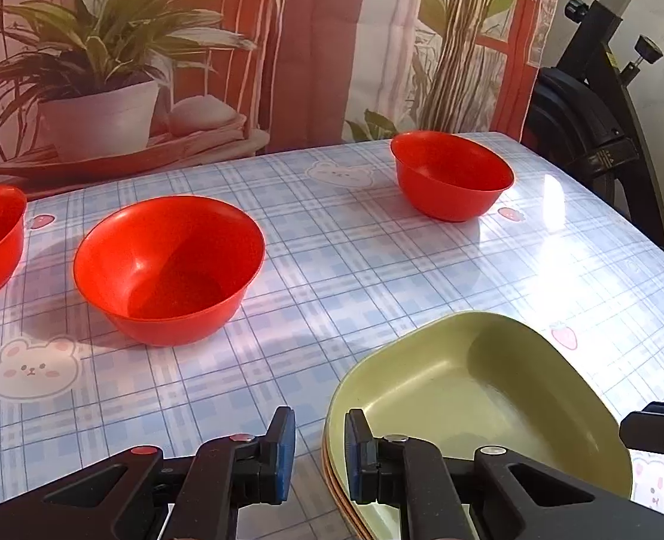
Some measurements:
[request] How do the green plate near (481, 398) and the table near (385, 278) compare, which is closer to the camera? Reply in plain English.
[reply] It's the green plate.
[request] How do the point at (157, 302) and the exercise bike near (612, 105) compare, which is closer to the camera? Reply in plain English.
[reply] It's the point at (157, 302).
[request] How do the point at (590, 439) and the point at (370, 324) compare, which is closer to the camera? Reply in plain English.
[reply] It's the point at (590, 439).
